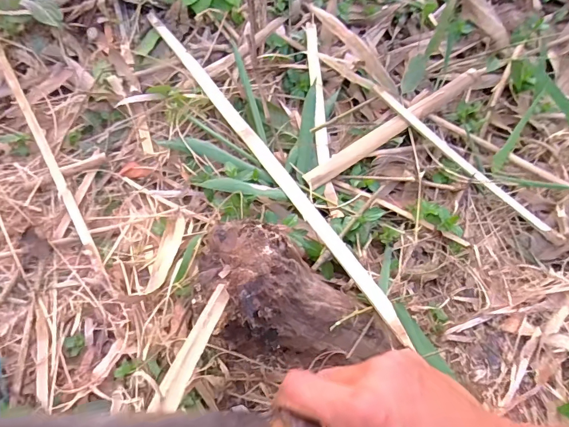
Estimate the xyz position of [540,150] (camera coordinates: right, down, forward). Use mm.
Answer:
(463, -114, 725)

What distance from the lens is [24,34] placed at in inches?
37.40

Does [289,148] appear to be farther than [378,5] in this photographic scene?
No

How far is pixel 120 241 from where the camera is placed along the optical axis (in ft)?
2.27

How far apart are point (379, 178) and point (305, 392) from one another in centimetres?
55.2

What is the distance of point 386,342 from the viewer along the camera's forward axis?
581mm

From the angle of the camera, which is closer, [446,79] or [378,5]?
[446,79]

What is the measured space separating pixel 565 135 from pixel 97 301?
86.9 centimetres

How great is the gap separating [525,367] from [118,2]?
1.13 m

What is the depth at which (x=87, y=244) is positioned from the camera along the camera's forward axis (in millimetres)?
678

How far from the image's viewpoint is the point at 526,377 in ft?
1.96

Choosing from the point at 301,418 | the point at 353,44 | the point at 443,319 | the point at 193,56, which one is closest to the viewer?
the point at 301,418

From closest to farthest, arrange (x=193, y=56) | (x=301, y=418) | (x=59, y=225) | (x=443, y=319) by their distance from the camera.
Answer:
(x=301, y=418) → (x=443, y=319) → (x=59, y=225) → (x=193, y=56)

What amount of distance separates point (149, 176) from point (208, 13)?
39.9 cm

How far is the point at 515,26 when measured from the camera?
0.88 meters

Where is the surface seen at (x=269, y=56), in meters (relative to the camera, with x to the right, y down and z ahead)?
(-0.033, -0.336, 0.857)

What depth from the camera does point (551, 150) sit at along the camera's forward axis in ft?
2.41

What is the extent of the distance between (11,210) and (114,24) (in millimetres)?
526

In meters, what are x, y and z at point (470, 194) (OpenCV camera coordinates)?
(0.339, -0.034, 0.729)

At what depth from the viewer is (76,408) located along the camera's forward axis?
23.28 inches

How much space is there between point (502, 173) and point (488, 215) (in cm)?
8.6

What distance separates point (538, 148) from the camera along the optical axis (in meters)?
0.73

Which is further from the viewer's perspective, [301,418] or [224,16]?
[224,16]
